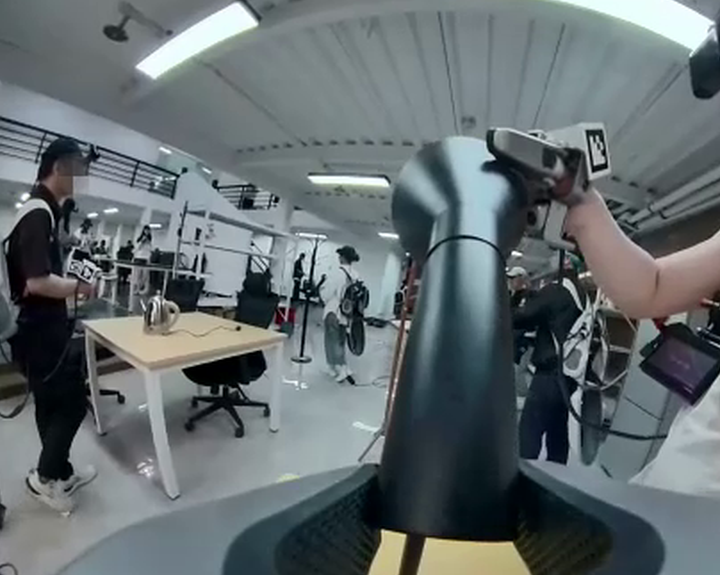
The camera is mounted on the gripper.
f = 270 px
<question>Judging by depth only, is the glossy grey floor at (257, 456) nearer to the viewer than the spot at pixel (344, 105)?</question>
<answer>yes</answer>
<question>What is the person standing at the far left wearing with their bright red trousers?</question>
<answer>The trousers are black, not red.</answer>
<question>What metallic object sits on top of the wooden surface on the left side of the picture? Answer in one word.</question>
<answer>Kettle</answer>
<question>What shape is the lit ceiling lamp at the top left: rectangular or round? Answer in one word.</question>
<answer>Rectangular</answer>
